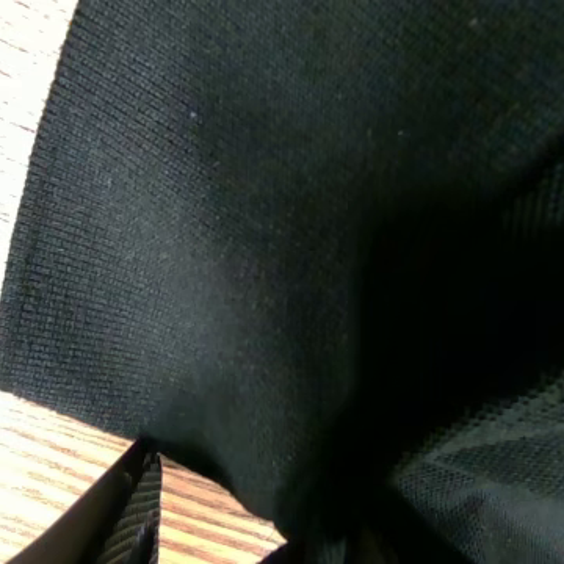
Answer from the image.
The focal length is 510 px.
TCP correction for the black fabric seen at <378, 281>:
right by 0.023 m, up by 0.034 m
approach-axis distance from the fingertips to the black fabric seen at <378, 281>:
0.007 m
